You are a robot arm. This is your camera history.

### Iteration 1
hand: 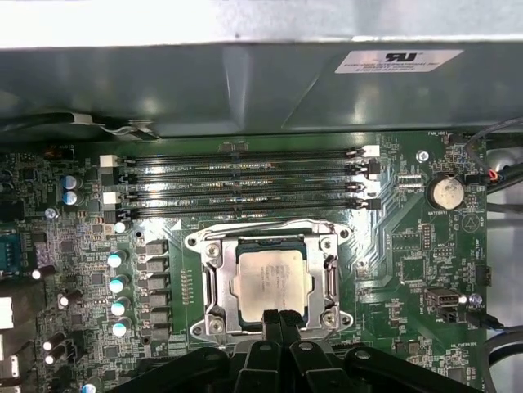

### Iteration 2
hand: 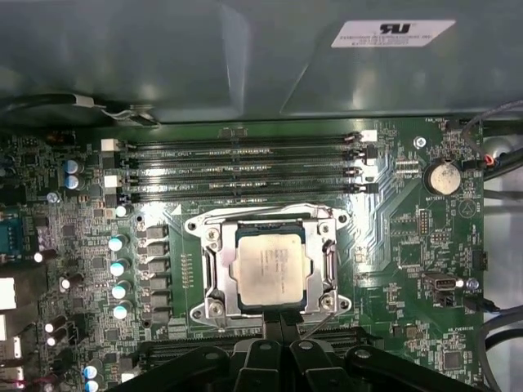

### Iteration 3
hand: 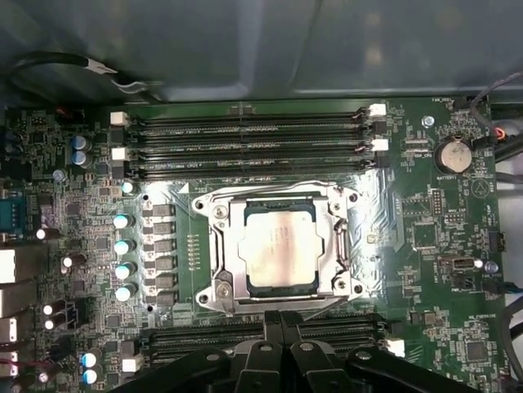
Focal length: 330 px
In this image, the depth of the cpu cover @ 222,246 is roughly 0.191 m.
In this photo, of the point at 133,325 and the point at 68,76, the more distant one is the point at 133,325.
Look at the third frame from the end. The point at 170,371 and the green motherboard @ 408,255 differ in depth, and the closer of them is the point at 170,371.
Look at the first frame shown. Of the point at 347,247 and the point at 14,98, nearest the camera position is the point at 14,98.
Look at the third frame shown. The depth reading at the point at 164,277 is 0.186 m.
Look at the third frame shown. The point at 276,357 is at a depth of 0.105 m.
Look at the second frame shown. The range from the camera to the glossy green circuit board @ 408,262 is 0.211 m.
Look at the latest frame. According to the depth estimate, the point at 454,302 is 0.203 m from the camera.
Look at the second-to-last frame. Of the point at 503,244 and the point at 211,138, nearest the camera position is the point at 211,138.
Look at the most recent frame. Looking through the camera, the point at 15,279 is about 0.160 m away.
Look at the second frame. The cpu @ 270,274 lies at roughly 0.197 m from the camera.
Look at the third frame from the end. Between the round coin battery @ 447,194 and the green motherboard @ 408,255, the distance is 0.045 m.
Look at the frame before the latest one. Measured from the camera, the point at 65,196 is 0.195 m away.
